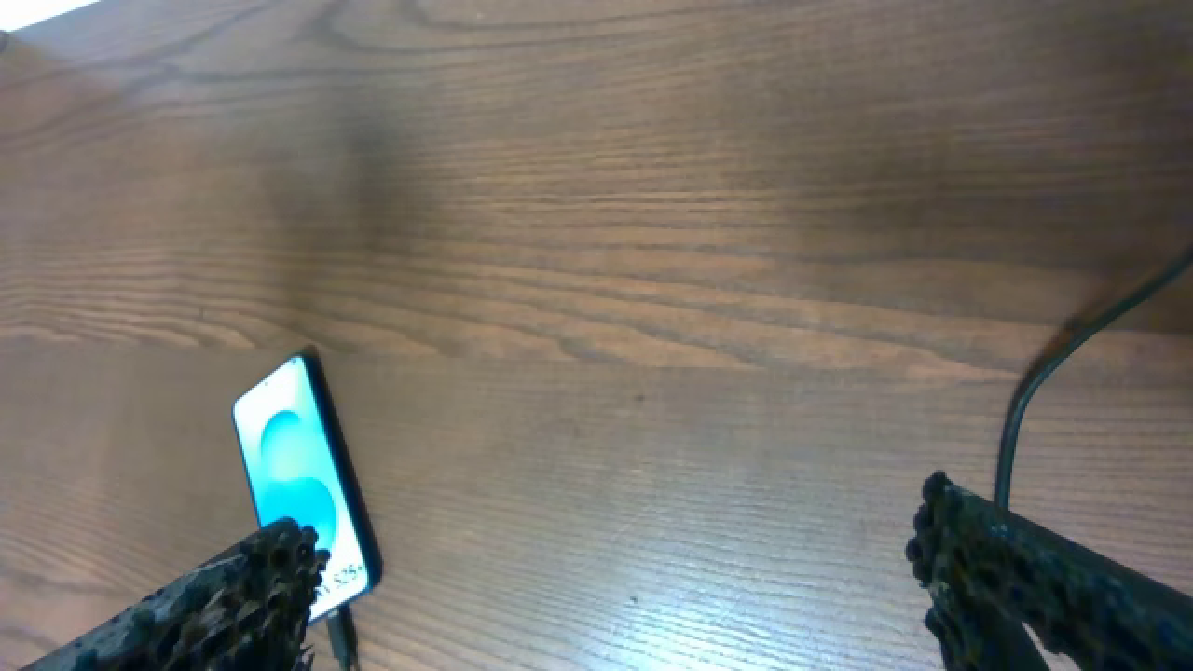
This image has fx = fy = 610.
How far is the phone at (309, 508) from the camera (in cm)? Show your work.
Real span ≈ 15.3 cm
Opposite edges: (268, 377), (340, 604)
Span in pixels = √((340 - 268)² + (604 - 377)²) = 238 px
Depth = focal length · real span / span in pixels = 610 · 15.3 / 238 = 39.2 cm
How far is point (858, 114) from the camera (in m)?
0.286
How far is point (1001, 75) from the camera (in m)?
0.264
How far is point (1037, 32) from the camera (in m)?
0.262
